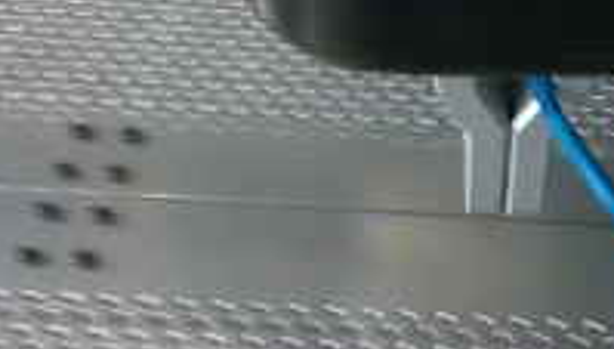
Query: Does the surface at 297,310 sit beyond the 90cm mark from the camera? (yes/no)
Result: no
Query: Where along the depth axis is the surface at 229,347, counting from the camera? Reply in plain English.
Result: The range from the camera to the surface at 229,347 is 49.8cm.
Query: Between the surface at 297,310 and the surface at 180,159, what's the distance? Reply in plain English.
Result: Taking depth into account, the surface at 297,310 and the surface at 180,159 are 12.8cm apart.
